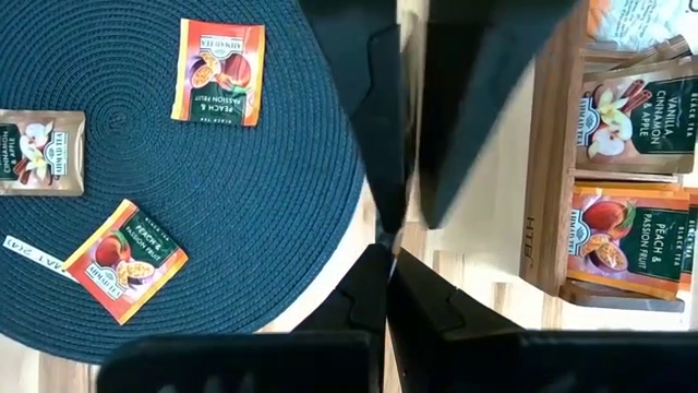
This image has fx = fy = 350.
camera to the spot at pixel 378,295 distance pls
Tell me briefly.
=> 7.1 centimetres, roughly.
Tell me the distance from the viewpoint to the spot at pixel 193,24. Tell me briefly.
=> Looks like 26.7 centimetres.
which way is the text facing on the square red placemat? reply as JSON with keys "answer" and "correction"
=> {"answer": null, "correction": "The placemat is round and dark blue, not square and red."}
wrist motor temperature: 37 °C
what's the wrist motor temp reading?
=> The wrist motor temperature is 37 °C.
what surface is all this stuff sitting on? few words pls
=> Light wood-look surface
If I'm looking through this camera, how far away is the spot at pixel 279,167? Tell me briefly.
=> Looks like 27.3 centimetres.
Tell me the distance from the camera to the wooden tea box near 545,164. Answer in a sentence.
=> I'd estimate 25.1 centimetres.
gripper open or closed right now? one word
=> Closed
